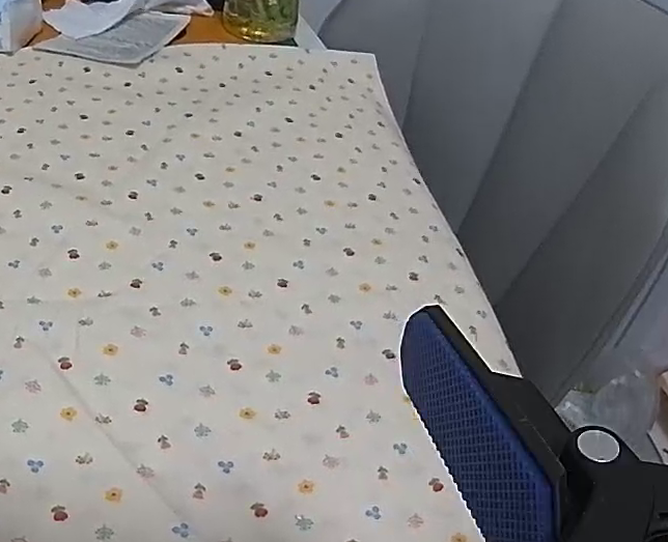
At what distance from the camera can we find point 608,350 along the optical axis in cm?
115.1

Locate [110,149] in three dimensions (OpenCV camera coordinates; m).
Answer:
(-0.171, -0.092, 0.461)

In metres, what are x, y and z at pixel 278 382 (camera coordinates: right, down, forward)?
(-0.027, 0.060, 0.340)

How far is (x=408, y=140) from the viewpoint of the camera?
29.89 inches

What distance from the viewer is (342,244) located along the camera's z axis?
437mm

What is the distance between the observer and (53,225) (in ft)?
1.26

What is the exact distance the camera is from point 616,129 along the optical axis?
0.60m

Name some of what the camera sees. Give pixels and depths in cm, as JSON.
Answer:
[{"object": "tablecloth", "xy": [40, 200], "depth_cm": 39.6}]

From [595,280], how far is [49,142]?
510mm

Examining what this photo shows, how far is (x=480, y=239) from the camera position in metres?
0.74

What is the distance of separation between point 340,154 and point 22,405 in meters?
0.33

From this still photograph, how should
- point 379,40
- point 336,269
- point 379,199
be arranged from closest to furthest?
point 336,269 → point 379,199 → point 379,40

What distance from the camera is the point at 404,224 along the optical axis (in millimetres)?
469

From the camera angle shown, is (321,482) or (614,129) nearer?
(321,482)

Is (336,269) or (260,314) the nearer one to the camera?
(260,314)

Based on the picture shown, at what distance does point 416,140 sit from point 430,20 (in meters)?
0.14

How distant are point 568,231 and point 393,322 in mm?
327

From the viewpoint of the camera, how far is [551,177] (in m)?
0.66
